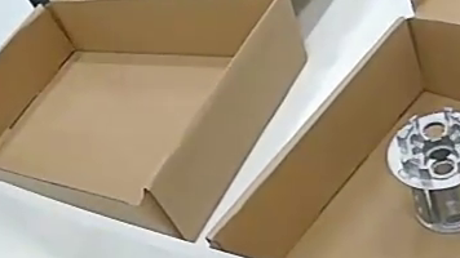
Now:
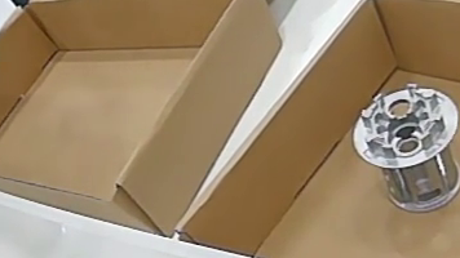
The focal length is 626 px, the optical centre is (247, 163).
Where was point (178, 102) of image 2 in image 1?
[208, 111]
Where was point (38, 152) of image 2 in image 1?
[57, 152]
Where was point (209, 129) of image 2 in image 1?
[235, 139]
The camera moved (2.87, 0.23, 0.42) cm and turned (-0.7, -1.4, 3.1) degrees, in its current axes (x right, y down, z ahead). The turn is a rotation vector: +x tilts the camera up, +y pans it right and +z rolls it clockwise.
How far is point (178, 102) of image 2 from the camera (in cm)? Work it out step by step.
In image 1: (208, 111)
Lens distortion: small
Corrected for the turn = (208, 111) rotated by (0.7, 1.4, -3.1) degrees = (220, 105)
Shift in x = 220 - 178 = 42 px
Pixels from centre = 220 - 247 = -27 px
Depth = (focal length * move right - pixels from centre * move ahead) / shift = (626 * 2.87 - (-27) * 0.42) / 42 = (1796.62 - (-11.34)) / 42 = 1807.96 / 42 = 43.0 cm
